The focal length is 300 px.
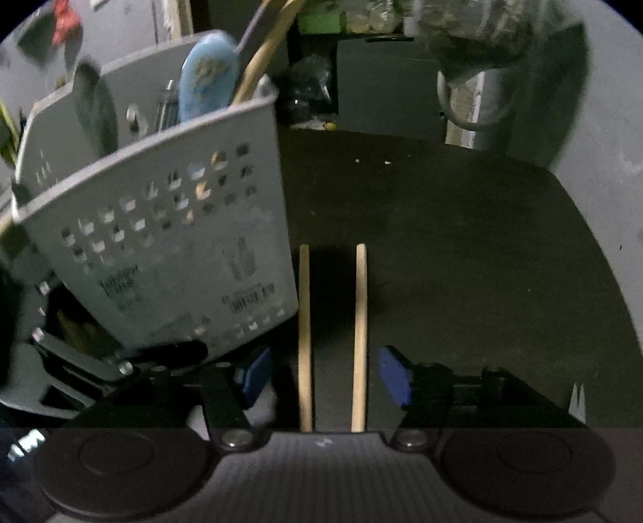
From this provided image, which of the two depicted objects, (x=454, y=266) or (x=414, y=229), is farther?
(x=414, y=229)

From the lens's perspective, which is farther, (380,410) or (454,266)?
(454,266)

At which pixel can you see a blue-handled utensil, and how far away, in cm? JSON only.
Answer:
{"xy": [207, 81], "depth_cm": 8.8}

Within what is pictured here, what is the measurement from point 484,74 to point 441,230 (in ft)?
1.573

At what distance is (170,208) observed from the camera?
100 mm

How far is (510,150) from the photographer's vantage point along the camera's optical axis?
0.508 m

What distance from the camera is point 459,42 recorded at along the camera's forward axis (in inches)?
9.69

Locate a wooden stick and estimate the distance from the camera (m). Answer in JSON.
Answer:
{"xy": [261, 52], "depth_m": 0.086}

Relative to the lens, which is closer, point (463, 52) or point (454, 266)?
point (454, 266)

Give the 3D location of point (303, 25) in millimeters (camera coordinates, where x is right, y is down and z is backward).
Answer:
(-128, -1468, -1268)

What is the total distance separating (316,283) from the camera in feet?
0.708

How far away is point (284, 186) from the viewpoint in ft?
1.027

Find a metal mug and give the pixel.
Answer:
(477,40)

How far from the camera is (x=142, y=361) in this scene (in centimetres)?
13.1

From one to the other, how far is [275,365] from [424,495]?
0.146 meters

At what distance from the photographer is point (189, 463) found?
4.3cm

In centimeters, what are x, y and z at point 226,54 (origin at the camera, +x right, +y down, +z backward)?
(-3.7, -8.3, -8.3)

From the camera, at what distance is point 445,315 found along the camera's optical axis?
19.2cm

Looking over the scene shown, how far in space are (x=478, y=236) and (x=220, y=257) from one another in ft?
0.727

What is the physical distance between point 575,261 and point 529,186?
0.454 feet
